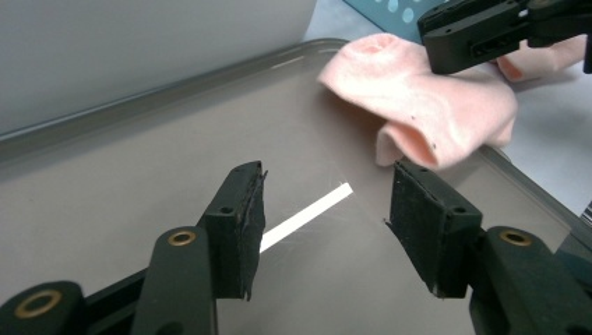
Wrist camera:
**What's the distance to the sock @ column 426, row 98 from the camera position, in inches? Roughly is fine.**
6

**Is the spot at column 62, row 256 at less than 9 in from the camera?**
yes

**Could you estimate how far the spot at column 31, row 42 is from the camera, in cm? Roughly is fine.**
11

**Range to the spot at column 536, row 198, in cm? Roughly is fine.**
16

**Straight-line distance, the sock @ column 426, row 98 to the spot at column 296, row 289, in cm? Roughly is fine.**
10

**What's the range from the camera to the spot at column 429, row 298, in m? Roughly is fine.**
0.12

